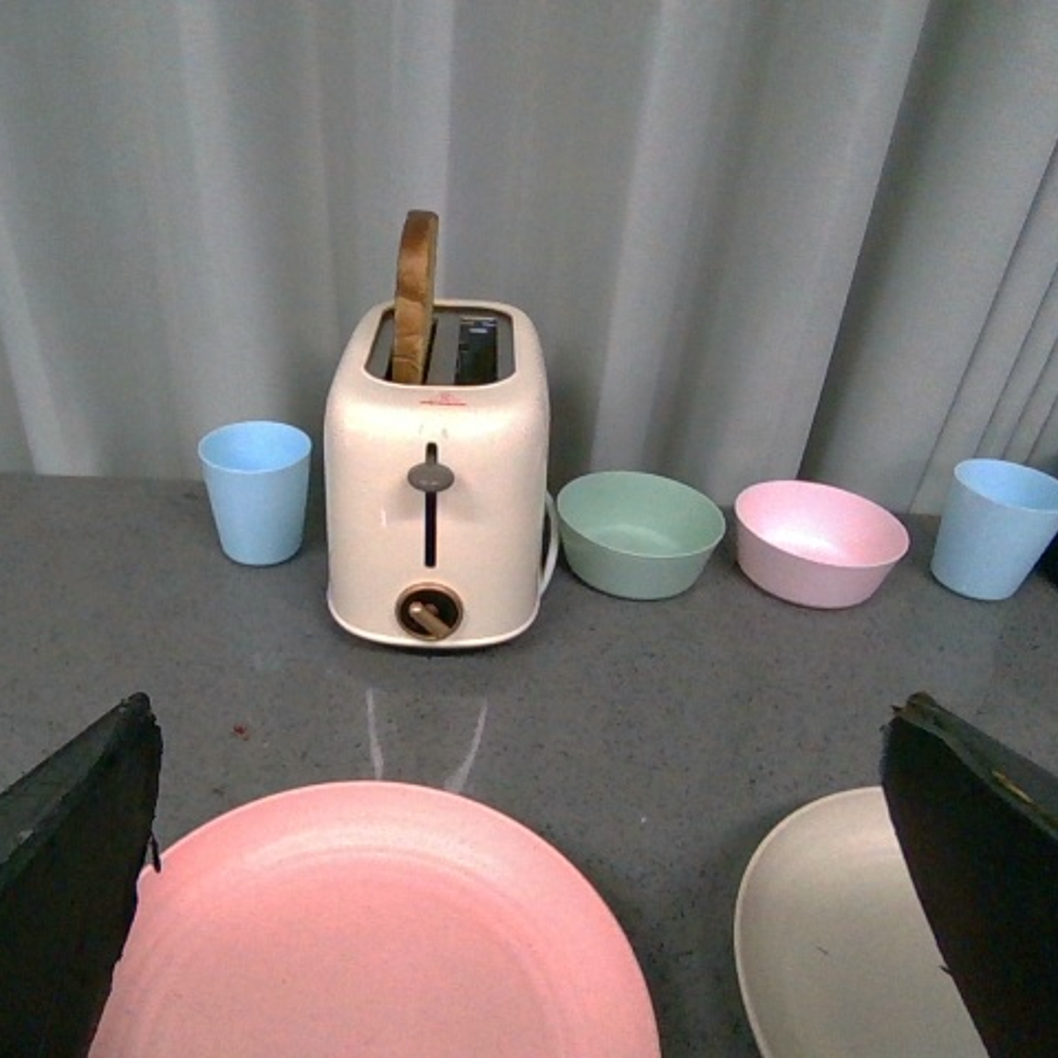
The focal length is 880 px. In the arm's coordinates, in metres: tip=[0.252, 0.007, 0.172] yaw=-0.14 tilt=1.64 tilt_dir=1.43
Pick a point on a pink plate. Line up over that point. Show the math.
Pink plate: pixel (373, 926)
Going straight down, the gripper lands: below the picture
Gap right in the picture: about -0.030 m
Gap up in the picture: about 0.201 m
Picture right, in the arm's axes = (cos(yaw), sin(yaw)) = (cos(-0.14), sin(-0.14)) = (0.990, -0.140)
Picture up, in the arm's axes = (-sin(yaw), cos(yaw)) = (0.140, 0.990)
Move = gap right * picture right + gap up * picture up = -0.030 * (0.990, -0.140) + 0.201 * (0.140, 0.990) = (-0.002, 0.203) m
Target = tip + move = (0.252, 0.007) + (-0.002, 0.203) = (0.250, 0.210) m
Distance to move = sqrt((-0.002)^2 + 0.203^2) = 0.203 m
Lined up before the move (within 0.02 m)? 0.203 >= 0.02, so no
